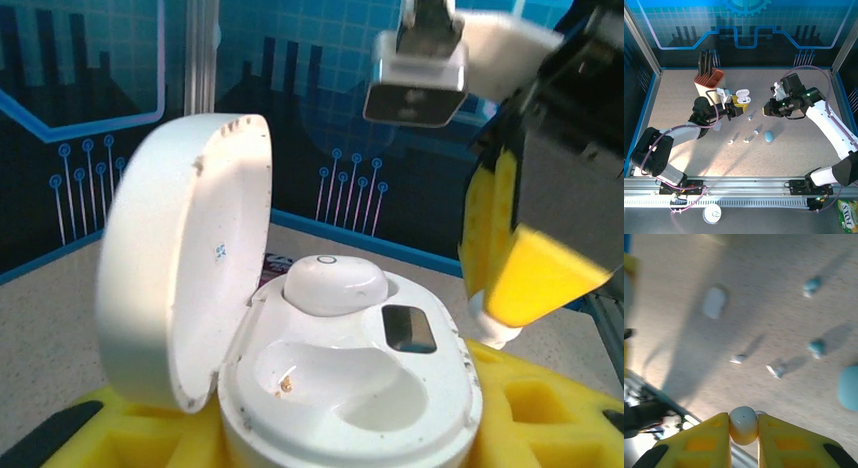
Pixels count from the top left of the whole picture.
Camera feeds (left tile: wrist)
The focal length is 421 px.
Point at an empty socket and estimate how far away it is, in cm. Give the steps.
Pixel: (323, 377)
Endpoints: (254, 372), (427, 396)
Span in pixels = √((427 − 254)² + (396 − 372)²) = 175 px
True span ≈ 2.5 cm
Depth = focal length × true span ÷ span in pixels = 421 × 2.5 ÷ 175 = 6.0 cm
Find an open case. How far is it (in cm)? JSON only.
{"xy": [355, 404], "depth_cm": 5.7}
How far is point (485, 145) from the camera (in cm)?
19.7
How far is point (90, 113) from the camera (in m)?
0.579
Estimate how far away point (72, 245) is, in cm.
59.7
